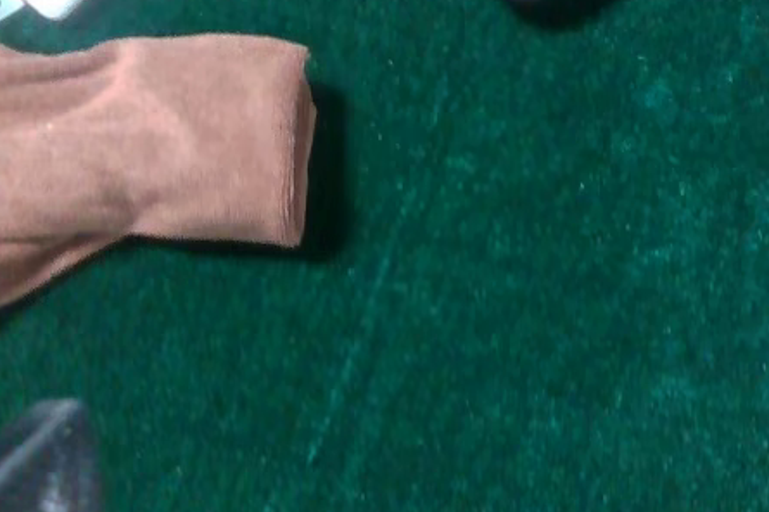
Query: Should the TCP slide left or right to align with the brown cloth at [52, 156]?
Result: Left for the brown cloth at [52, 156].
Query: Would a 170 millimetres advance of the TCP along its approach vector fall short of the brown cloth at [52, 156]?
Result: Yep.
